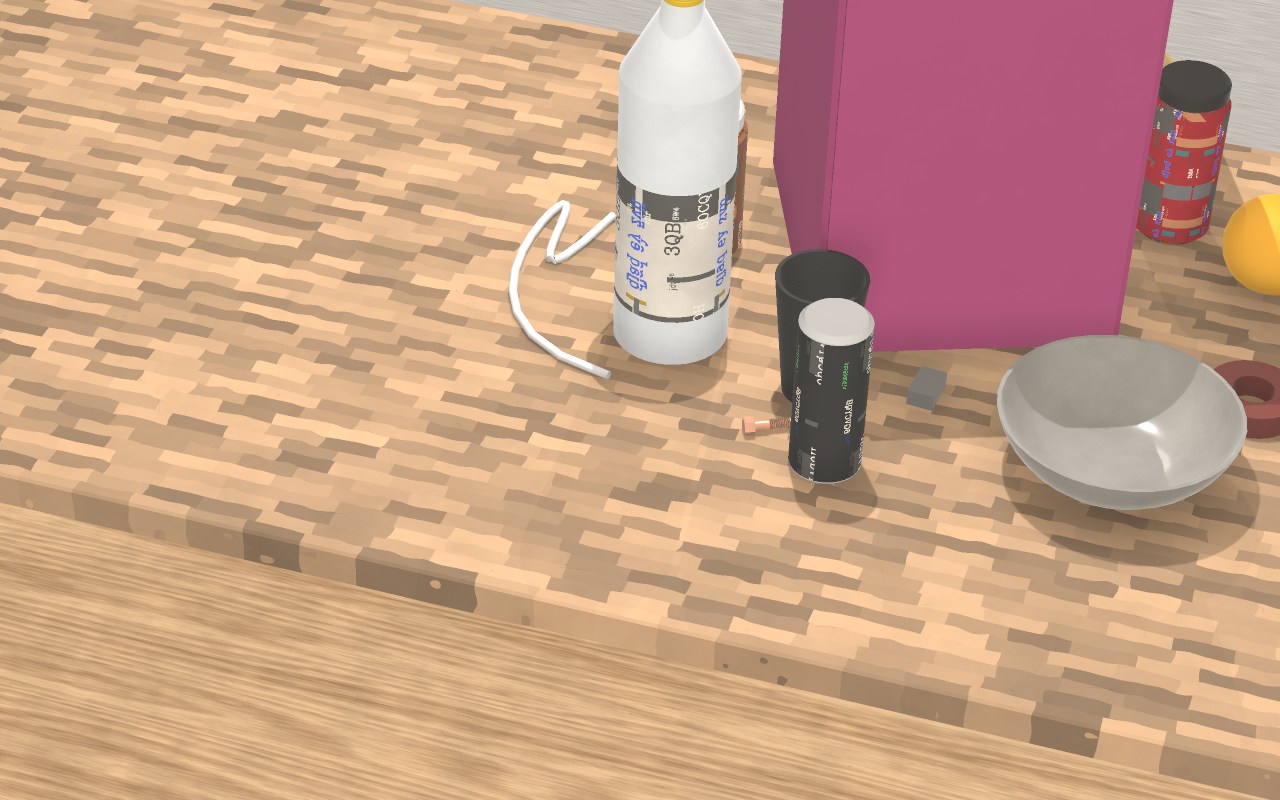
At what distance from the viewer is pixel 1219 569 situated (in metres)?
1.950

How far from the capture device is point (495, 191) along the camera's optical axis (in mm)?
2289

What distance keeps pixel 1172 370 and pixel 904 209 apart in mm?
231

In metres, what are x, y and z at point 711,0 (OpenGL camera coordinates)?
(0.071, 0.396, -2.771)

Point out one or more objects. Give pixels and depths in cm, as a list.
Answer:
- bolt (763, 424): 204.9 cm
- can (830, 390): 195.2 cm

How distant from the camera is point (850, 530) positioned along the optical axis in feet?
6.473

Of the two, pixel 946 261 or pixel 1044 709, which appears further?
pixel 946 261

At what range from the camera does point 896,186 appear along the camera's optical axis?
2039 mm

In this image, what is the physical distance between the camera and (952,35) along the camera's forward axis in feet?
6.434

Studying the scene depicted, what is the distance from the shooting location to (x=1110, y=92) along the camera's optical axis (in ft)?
6.568

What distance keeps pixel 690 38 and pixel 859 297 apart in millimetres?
224

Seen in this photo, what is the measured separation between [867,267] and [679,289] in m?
0.142

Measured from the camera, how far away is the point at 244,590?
3.241m

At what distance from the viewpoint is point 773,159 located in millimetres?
2327

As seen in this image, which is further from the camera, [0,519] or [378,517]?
[0,519]

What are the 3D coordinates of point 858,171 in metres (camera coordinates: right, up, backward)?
(0.159, 0.166, -2.028)

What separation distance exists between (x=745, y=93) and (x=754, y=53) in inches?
15.31

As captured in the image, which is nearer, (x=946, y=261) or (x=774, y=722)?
(x=946, y=261)
